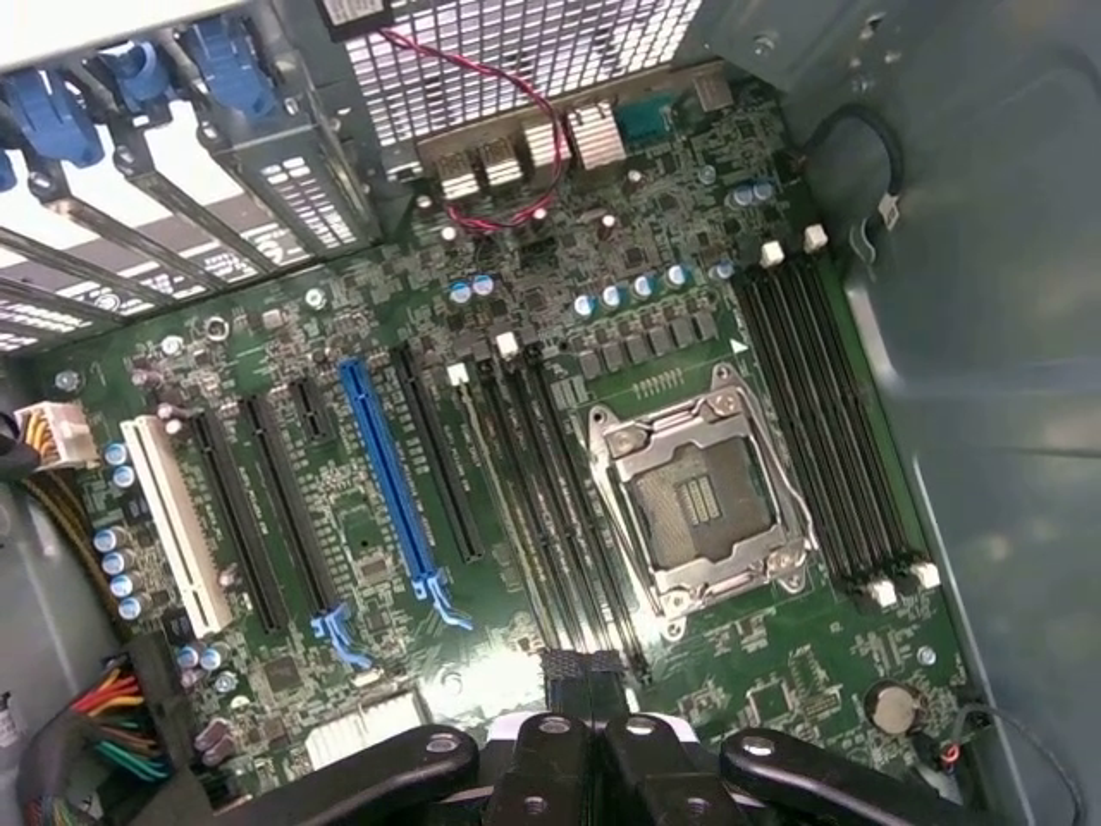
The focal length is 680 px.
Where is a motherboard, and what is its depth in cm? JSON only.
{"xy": [418, 463], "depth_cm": 27.6}
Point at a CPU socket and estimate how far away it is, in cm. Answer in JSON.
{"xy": [706, 506], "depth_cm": 28.4}
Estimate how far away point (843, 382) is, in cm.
28.9
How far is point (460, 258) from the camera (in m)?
0.279
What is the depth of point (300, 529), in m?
0.262
